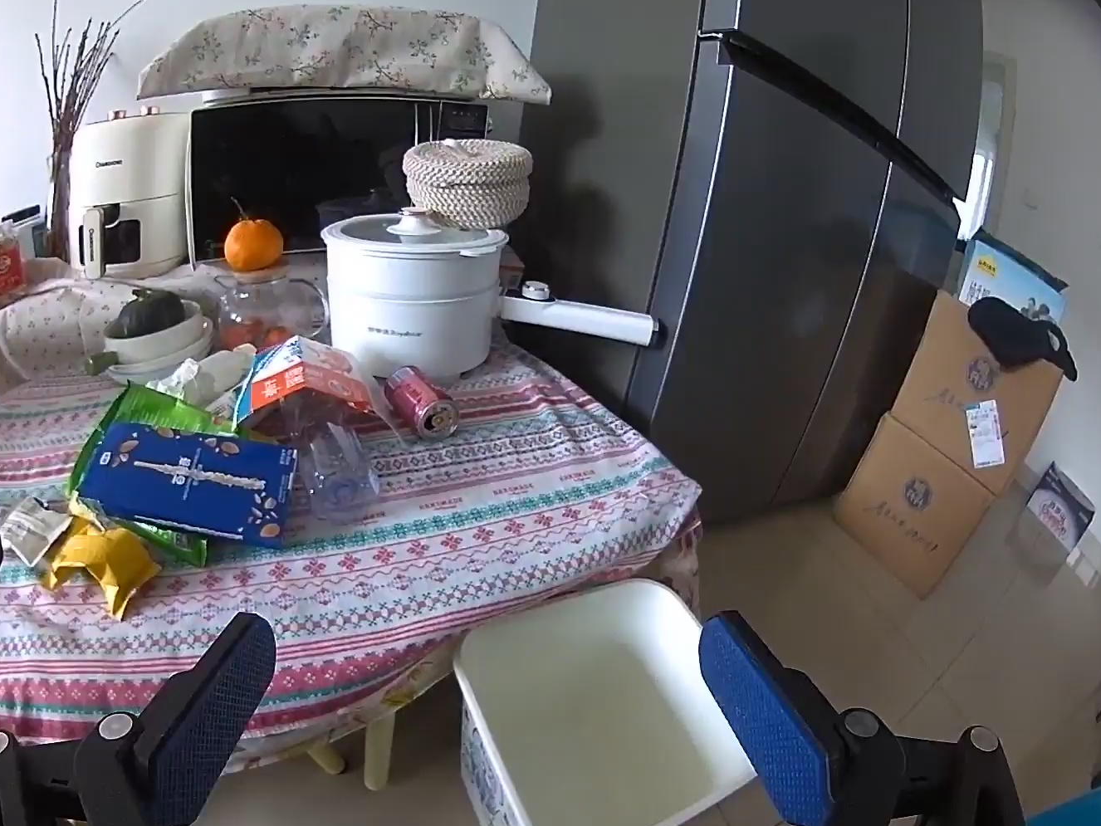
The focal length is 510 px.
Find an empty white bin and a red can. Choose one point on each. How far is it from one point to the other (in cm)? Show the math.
Empty white bin: pixel (593, 717), depth ≈ 49.4 cm
Red can: pixel (421, 403), depth ≈ 50.0 cm
Difference in the image plane ≈ 37.5 cm
Depth difference = 50.0 - 49.4 = 0.6 cm
Total distance = sqrt(difference in the image plane^2 + depth difference^2) = sqrt(37.5^2 + 0.6^2) = 37.5 cm
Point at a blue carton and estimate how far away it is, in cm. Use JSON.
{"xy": [195, 481], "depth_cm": 35.8}
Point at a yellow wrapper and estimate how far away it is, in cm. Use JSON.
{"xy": [104, 559], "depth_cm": 28.7}
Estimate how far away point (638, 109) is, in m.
0.56
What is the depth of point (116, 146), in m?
0.52
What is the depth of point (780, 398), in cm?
74.9
